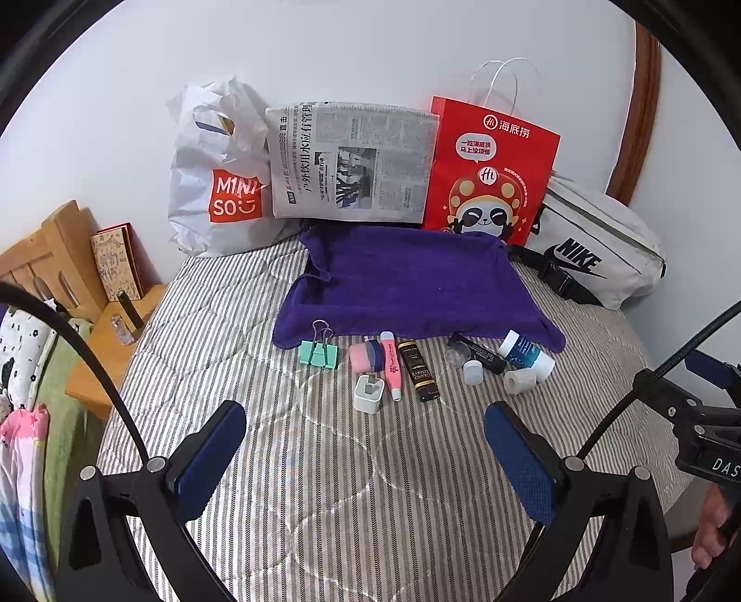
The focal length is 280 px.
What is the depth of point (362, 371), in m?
0.31
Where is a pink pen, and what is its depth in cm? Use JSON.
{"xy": [392, 365], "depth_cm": 30.7}
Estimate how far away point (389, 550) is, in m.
0.18
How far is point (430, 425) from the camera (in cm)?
27.1
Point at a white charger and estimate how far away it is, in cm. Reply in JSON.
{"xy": [369, 394], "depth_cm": 26.5}
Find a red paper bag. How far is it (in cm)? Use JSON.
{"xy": [490, 171], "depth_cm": 40.3}
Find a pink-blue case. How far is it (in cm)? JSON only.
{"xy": [365, 355], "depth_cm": 30.8}
